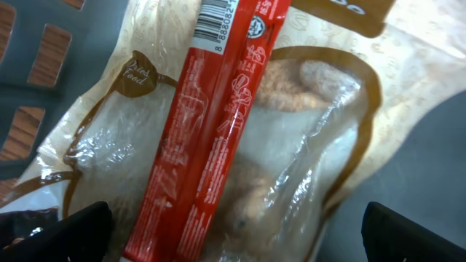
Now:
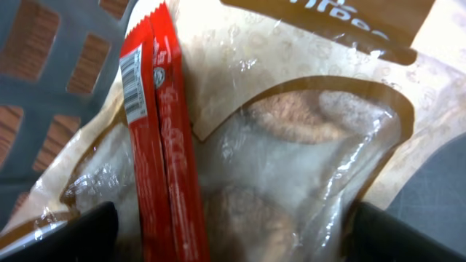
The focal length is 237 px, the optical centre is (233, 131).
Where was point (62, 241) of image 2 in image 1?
on the gripper
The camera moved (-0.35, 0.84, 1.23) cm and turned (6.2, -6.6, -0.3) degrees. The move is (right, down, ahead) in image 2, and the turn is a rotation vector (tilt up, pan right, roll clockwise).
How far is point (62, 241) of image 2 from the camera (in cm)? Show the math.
In image 1: it moves with the camera, so can't triangulate
Depth ≈ 5.9 cm
